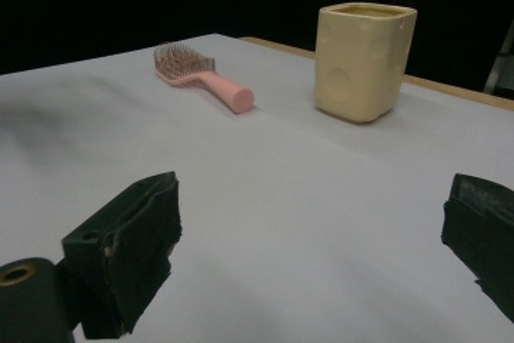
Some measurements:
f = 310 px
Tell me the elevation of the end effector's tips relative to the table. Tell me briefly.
The tool tip's height over the table is 0.088 m.
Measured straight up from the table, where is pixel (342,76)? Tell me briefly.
Relative to the table, the height of pixel (342,76) is 0.050 m.
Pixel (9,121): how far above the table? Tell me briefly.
Pixel (9,121) is 0.000 m above the table.
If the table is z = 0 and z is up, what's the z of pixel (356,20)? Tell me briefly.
Measured up from the table, pixel (356,20) is at 0.105 m.
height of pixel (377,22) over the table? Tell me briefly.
Measured up from the table, pixel (377,22) is at 0.105 m.
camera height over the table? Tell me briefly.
The camera is 0.160 m above the table.
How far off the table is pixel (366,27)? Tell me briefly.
Measured up from the table, pixel (366,27) is at 0.100 m.
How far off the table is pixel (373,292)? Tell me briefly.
Relative to the table, the height of pixel (373,292) is 0.000 m.
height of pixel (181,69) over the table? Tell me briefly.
Pixel (181,69) is 0.018 m above the table.
